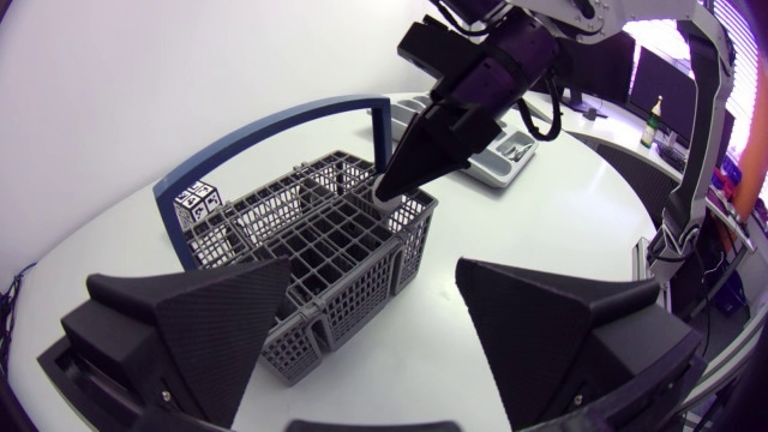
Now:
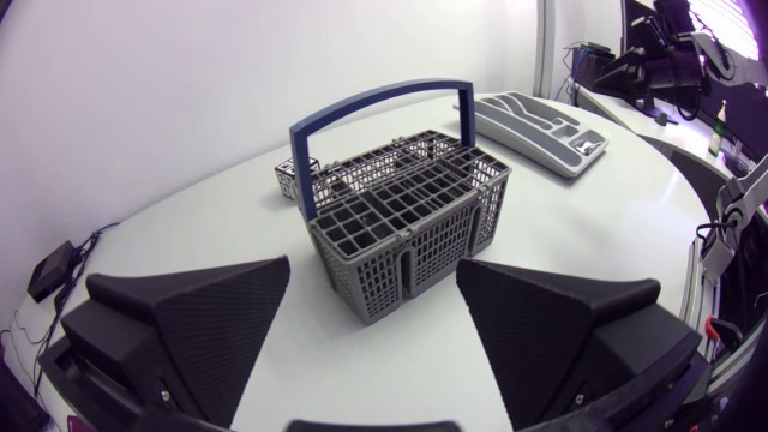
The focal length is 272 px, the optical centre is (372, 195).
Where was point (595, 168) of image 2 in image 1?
[526, 174]
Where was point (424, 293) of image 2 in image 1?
[345, 344]
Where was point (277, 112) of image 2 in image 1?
[178, 126]
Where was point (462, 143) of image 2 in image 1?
[376, 168]
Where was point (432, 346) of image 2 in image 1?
[364, 403]
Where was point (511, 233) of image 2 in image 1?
[438, 261]
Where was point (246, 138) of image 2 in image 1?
[147, 158]
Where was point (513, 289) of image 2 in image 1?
on the gripper
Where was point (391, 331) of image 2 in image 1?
[317, 391]
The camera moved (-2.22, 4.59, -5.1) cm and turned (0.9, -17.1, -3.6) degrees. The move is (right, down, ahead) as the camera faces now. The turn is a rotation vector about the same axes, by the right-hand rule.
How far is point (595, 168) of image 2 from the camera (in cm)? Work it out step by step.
Same point in image 1: (526, 174)
Lens distortion: too large to triangulate
Depth by eye ≈ 46.2 cm
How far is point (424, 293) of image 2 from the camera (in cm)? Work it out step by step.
Same point in image 1: (345, 344)
Lens distortion: too large to triangulate
Depth by eye ≈ 30.3 cm
